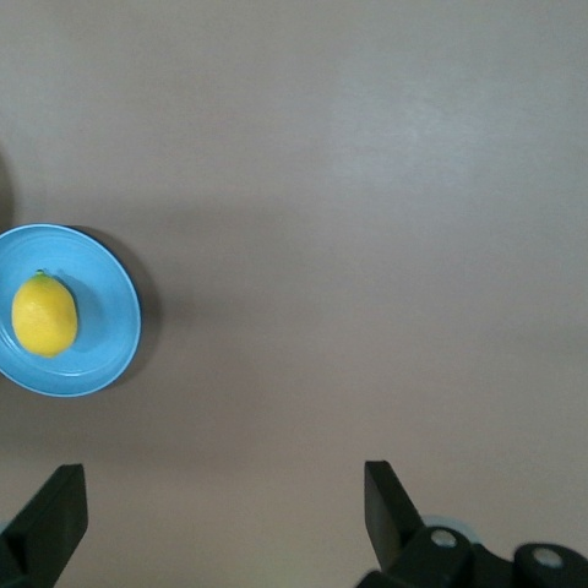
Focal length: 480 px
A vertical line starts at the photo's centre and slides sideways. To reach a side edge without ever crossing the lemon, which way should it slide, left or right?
right
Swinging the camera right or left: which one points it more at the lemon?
left
